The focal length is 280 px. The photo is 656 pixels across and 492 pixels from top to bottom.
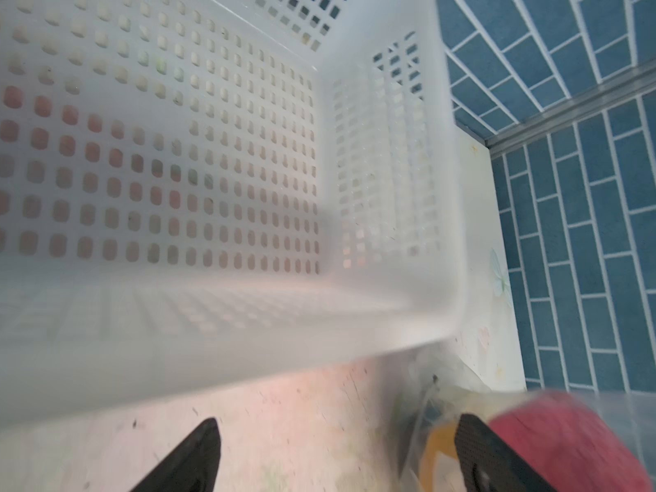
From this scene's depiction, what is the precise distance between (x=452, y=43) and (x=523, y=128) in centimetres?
30.6

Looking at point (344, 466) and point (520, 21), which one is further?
point (520, 21)

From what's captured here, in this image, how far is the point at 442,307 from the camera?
167 mm

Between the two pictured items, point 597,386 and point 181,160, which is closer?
point 181,160

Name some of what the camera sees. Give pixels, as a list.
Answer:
- white perforated basket (168, 306)

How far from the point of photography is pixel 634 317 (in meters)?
0.44

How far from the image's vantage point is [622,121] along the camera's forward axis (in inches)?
18.74

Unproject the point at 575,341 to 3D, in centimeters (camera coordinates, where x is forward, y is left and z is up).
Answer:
(49.5, -47.3, -17.1)

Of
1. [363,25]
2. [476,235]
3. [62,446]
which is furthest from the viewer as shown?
[476,235]

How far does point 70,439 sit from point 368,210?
0.21 meters

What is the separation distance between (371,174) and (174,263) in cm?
15.1

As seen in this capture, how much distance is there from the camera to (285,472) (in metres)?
0.18

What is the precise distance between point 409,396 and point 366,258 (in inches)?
6.44

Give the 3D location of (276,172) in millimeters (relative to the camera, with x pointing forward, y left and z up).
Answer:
(226, 41, 53)

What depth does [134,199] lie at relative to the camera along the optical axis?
0.16 metres

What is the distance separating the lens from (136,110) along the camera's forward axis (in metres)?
0.17

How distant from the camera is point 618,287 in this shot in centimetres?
45.7

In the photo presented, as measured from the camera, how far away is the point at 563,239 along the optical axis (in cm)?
52.3
